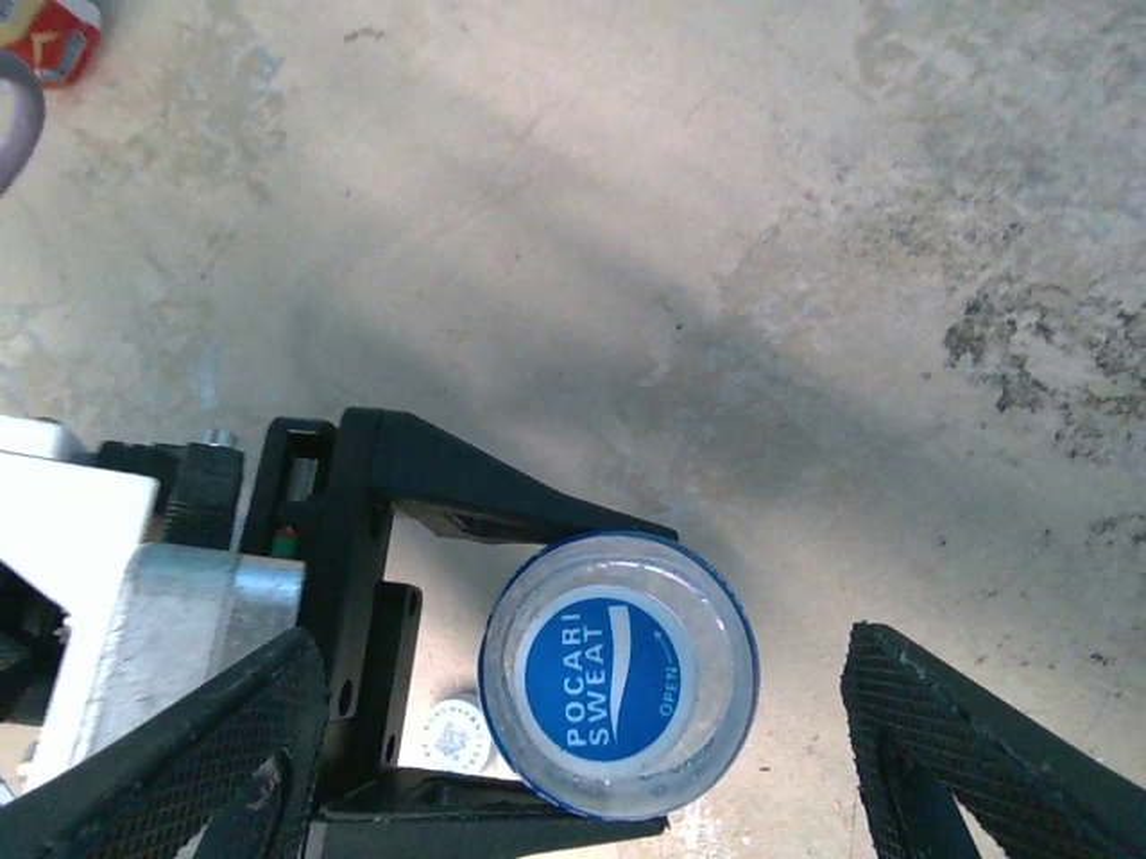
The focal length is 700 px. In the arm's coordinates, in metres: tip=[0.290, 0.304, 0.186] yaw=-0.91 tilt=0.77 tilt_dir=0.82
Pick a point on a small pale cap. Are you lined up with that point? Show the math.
Small pale cap: at (453, 734)
Where the gripper would land if lowered vertically: (623, 650)
Gap right in the picture ≈ -0.078 m
Gap up in the picture ≈ -0.035 m
Picture right, in the arm's axes = (cos(yaw), sin(yaw)) = (cos(-0.91), sin(-0.91)) = (0.614, -0.790)
Picture up, in the arm's axes = (-sin(yaw), cos(yaw)) = (0.790, 0.614)
Move = gap right × picture right + gap up × picture up = -0.078 × (0.614, -0.790) + (-0.035) × (0.790, 0.614) = (-0.076, 0.040) m
Target = tip + move = (0.290, 0.304) + (-0.076, 0.040) = (0.214, 0.344) m
Length of the move = √((-0.076)² + 0.040²) = 0.086 m
Lined up (within 0.02 m)? 0.086 ≥ 0.02, so no
